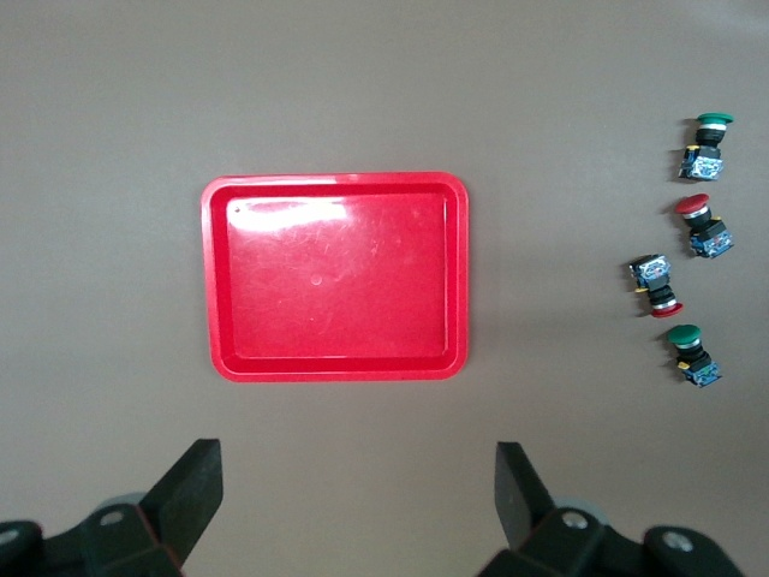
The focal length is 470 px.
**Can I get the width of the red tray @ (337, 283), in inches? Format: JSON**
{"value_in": 13.2}

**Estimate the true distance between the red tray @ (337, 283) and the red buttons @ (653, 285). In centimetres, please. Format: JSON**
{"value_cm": 41.0}

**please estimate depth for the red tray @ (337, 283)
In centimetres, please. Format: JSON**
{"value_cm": 62.0}

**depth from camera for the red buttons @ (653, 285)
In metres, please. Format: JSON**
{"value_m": 0.596}

